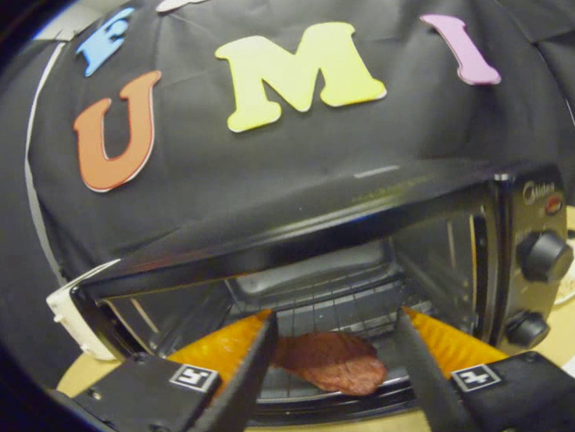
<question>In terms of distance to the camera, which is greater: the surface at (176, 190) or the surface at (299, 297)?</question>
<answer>surface at (176, 190)</answer>
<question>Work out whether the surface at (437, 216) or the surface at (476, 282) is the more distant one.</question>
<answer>surface at (476, 282)</answer>
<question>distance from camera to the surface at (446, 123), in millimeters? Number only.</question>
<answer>424</answer>
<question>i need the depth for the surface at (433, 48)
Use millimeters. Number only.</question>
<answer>394</answer>
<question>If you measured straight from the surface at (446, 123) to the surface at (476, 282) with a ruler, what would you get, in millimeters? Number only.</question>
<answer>473</answer>
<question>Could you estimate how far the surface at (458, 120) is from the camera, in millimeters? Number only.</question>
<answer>419</answer>
